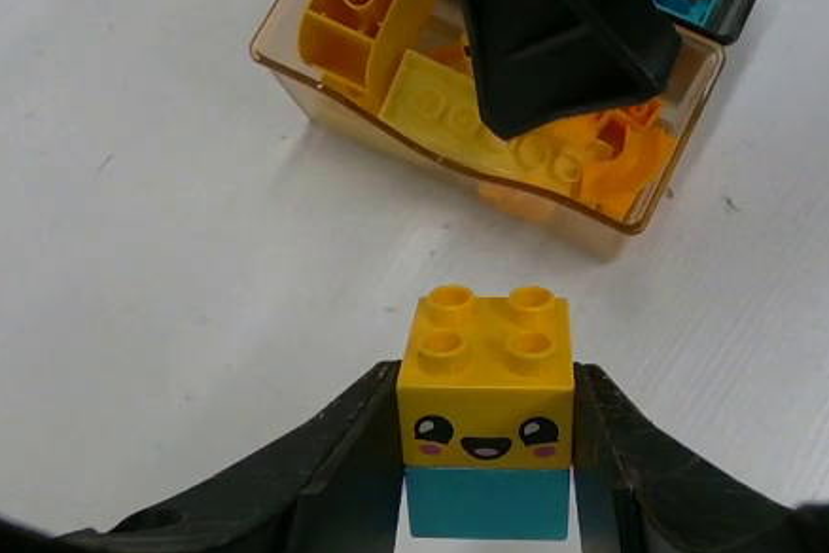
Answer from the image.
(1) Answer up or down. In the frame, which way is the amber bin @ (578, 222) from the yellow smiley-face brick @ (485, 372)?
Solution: up
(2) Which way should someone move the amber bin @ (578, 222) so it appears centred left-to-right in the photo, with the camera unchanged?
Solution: left
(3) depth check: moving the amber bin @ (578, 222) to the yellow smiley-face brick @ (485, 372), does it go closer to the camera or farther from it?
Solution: closer
